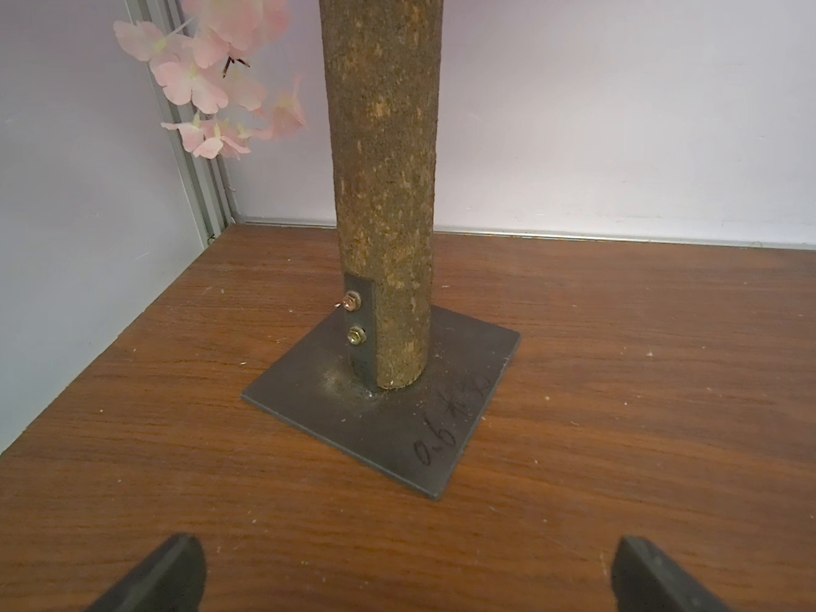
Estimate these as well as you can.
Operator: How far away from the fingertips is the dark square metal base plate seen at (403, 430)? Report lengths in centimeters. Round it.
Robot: 14 cm
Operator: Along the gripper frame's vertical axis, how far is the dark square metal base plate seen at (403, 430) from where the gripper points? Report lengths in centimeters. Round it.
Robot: 8 cm down
